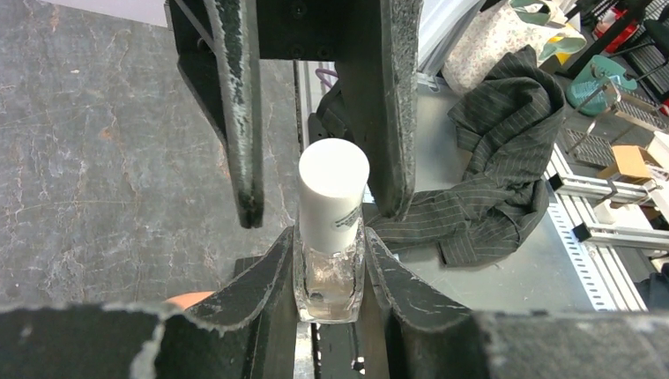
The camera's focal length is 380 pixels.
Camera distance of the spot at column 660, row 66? 330.1 cm
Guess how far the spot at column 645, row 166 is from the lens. 204.1 cm
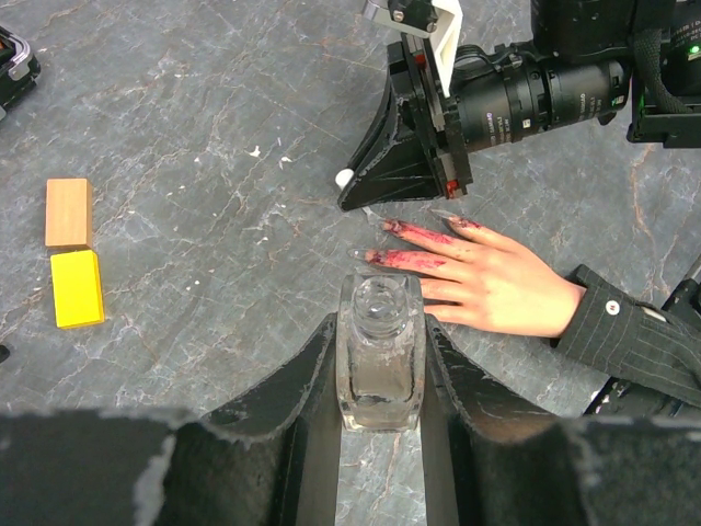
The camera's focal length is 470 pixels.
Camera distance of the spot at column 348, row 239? 39.3 cm
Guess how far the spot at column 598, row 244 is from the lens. 44.2 cm
